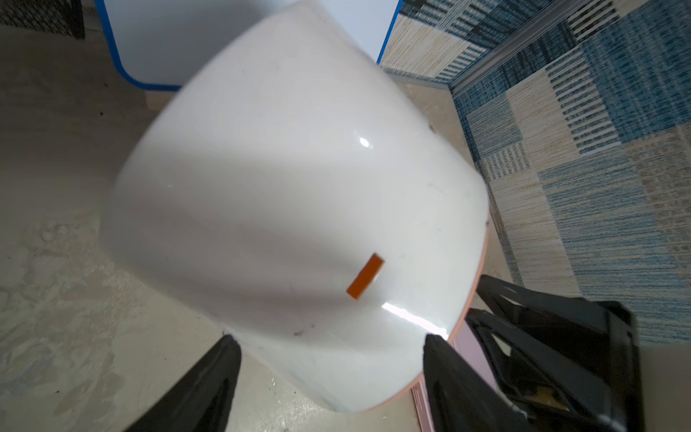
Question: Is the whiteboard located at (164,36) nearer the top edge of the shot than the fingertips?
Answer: Yes.

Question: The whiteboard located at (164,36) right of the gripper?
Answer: No.

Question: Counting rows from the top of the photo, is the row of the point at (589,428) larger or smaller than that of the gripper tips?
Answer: Larger.

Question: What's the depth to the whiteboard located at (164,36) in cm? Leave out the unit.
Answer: 21.6

